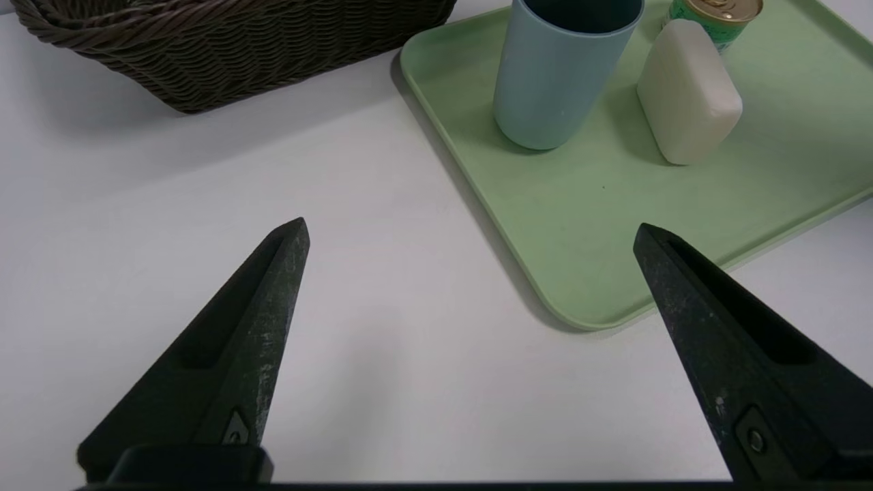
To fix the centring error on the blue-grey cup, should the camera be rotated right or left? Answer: right
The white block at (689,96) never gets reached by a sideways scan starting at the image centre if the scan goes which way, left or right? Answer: left
